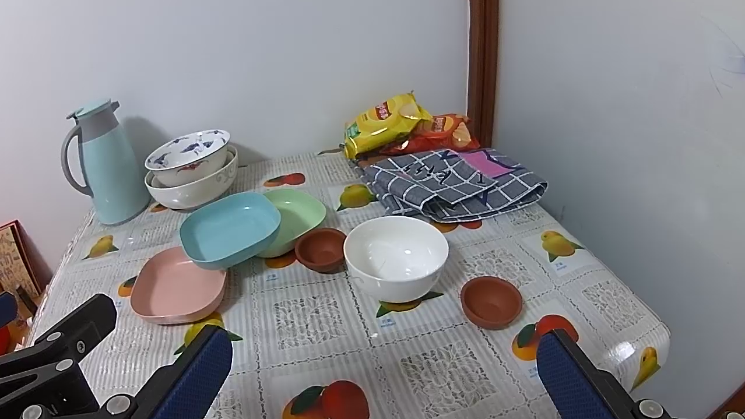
In this image, the depth of the light blue jug is roughly 0.54 metres.
The breadth of the white bowl at <395, 256> is about 0.12 metres.
Of the brown plate at <492, 301> and the white bowl at <395, 256>, the camera is farther from the white bowl.
